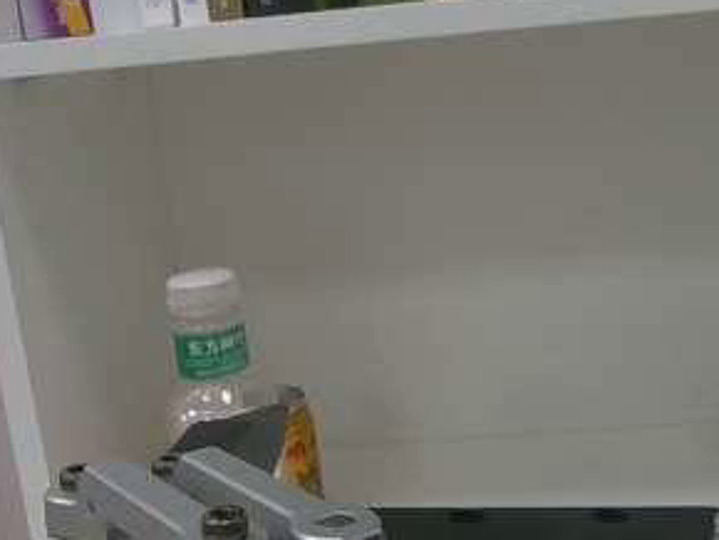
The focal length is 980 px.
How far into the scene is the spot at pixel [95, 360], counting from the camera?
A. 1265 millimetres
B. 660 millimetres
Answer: B
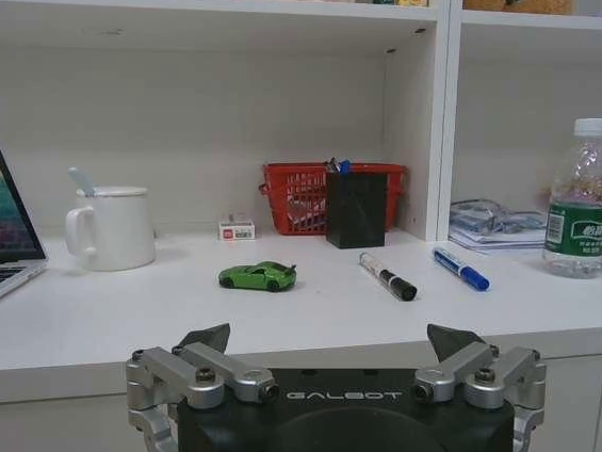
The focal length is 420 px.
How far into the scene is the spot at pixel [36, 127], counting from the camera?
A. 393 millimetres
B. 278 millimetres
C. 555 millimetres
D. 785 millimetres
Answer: D
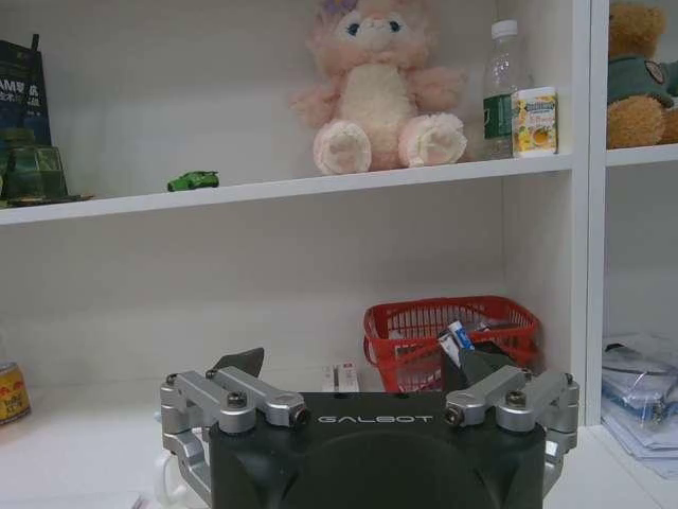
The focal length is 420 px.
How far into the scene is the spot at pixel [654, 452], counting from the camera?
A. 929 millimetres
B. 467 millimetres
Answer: B
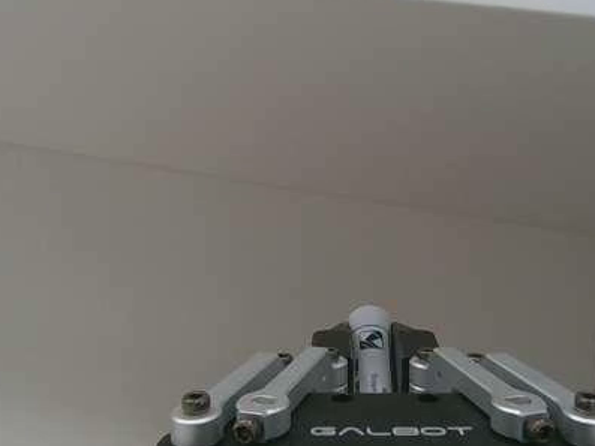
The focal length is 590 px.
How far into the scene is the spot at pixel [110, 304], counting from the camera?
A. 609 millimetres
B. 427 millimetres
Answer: B
